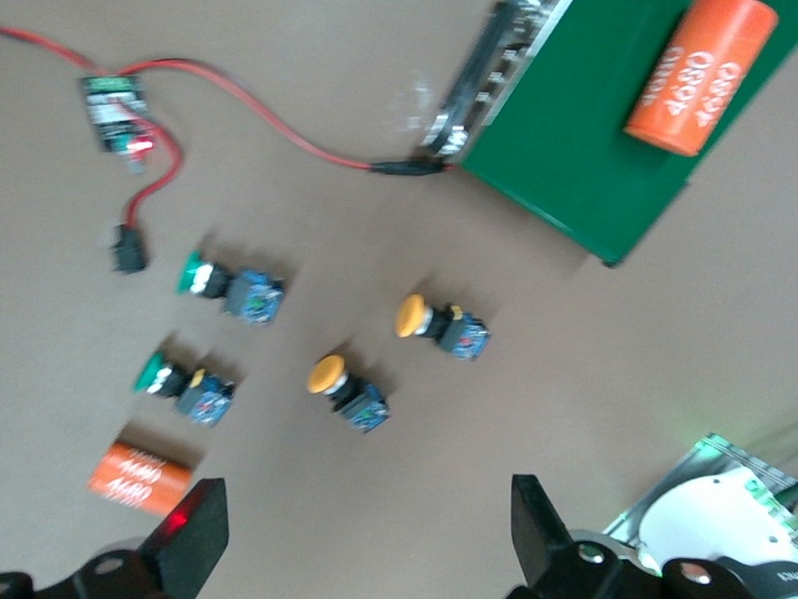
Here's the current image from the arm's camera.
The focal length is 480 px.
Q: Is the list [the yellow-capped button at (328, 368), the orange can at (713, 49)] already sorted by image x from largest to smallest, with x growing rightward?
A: no
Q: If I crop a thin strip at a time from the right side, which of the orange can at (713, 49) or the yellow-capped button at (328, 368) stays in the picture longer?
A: the yellow-capped button
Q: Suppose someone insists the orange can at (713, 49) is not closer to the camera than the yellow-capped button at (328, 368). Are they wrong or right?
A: wrong
